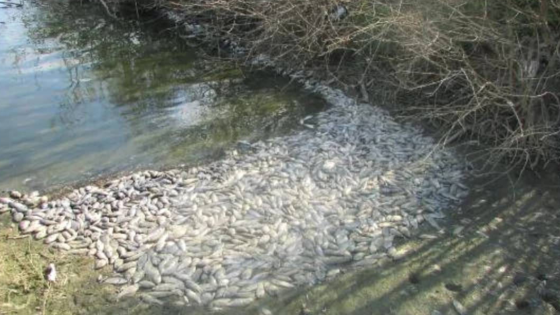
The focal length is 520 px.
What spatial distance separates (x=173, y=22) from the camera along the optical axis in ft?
50.5

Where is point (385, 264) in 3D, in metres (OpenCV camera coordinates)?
(1.12, 1.14, 5.50)

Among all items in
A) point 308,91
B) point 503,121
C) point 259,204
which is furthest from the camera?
point 308,91

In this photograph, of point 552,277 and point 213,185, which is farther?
point 213,185

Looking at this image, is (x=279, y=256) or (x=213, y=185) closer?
(x=279, y=256)

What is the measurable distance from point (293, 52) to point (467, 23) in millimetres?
4320

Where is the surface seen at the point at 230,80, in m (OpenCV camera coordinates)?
(-1.06, -1.64, 11.03)

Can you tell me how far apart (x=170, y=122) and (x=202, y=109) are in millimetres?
826

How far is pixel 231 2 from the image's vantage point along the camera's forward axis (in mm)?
10806

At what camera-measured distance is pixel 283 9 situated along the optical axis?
33.1ft

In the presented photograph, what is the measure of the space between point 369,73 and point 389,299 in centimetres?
584

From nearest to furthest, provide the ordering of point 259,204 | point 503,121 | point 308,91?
point 259,204 < point 503,121 < point 308,91

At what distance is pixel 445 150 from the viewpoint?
7.64m

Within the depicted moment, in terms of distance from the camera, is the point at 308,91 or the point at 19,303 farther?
the point at 308,91

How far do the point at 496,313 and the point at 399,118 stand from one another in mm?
4388

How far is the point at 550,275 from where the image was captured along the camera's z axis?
530 centimetres

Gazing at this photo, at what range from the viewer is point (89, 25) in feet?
51.1

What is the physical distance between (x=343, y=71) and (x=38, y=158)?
5899 millimetres

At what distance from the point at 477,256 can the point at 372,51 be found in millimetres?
5472

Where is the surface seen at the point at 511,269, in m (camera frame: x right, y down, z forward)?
(2.39, 1.16, 5.39)

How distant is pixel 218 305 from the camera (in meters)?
4.93

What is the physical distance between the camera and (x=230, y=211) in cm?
625

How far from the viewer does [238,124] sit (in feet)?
29.6
